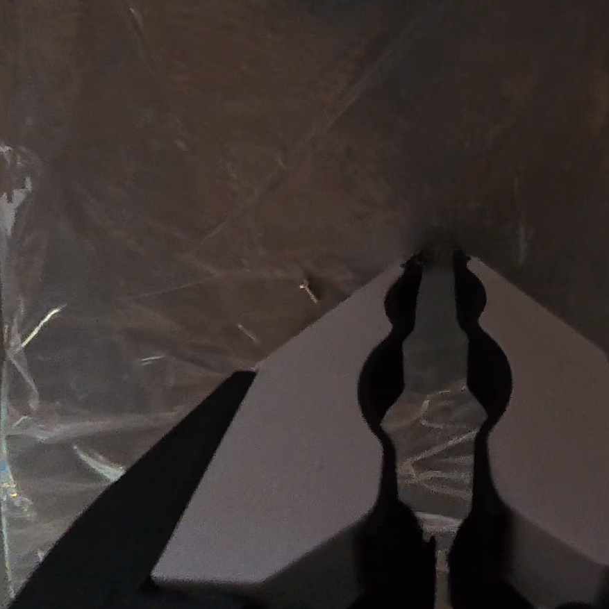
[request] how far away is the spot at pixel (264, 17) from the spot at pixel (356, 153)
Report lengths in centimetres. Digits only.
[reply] 3.7
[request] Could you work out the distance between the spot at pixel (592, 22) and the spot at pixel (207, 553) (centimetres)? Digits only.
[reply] 13.7
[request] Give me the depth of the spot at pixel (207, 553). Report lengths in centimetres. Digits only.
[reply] 7.1
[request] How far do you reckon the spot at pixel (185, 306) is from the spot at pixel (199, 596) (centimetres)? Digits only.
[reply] 11.0
